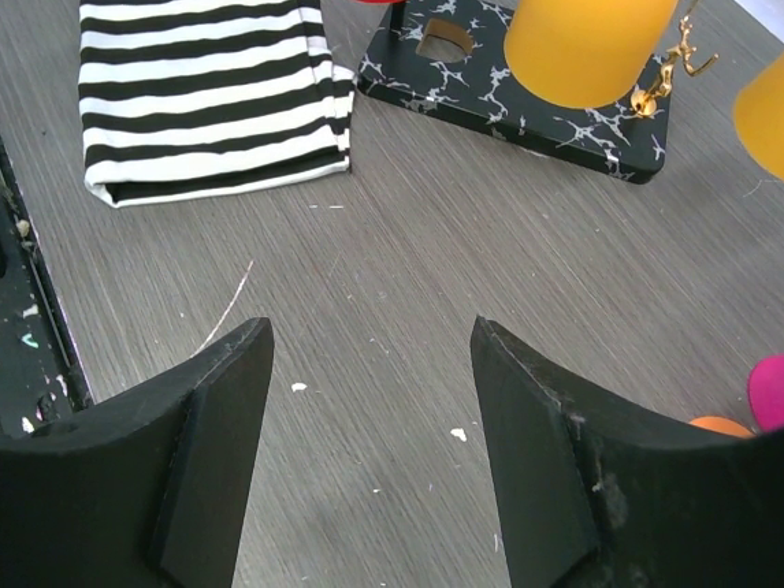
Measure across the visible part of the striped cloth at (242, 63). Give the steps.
True size ≈ 20.0 cm
Edges: (80, 76), (331, 57)
Size in the image = sqrt((331 - 80)^2 + (76 - 57)^2) = 252 px
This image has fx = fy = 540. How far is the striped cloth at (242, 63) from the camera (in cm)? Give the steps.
Depth = focal length * true size / size in the image = 540 * 20.0 / 252 = 42.9 cm
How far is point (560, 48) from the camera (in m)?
0.287
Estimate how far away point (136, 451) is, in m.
0.067
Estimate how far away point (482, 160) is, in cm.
43.8
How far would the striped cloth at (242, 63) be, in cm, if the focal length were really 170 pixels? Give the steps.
Depth = focal length * true size / size in the image = 170 * 20.0 / 252 = 13.5 cm
